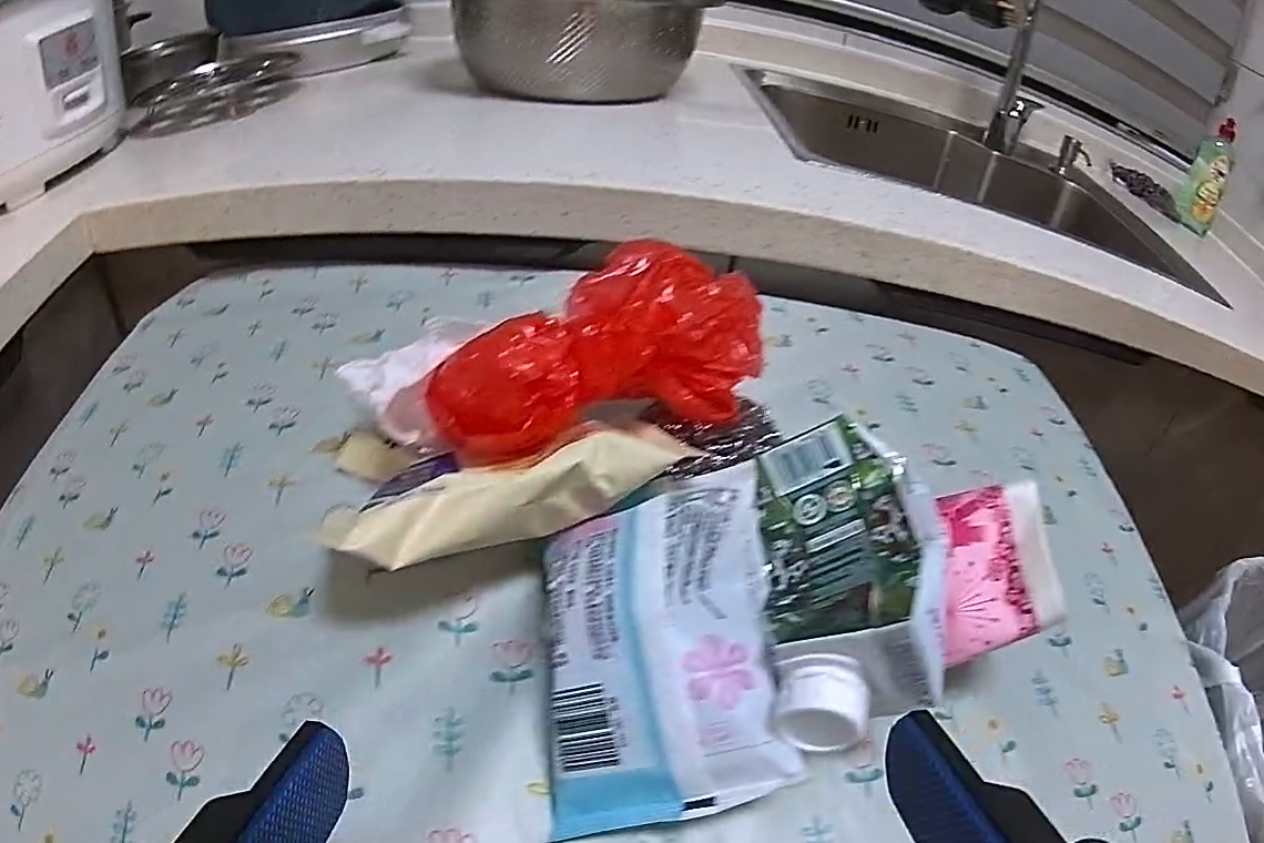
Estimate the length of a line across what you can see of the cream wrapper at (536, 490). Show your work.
Real size ≈ 12.0 cm
Edge pixels: (347, 556), (678, 442)
Apparent size = √((678 − 347)² + (556 − 442)²) = 350 px
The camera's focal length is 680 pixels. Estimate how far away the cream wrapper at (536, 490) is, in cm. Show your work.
Depth = focal length × real size / apparent size = 680 × 12.0 / 350 = 23.3 cm
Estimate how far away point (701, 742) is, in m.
0.197
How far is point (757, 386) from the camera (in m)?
0.375
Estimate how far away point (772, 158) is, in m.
0.468
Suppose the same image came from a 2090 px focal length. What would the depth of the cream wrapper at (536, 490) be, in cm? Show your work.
Depth = focal length × real size / apparent size = 2090 × 12.0 / 350 = 71.7 cm
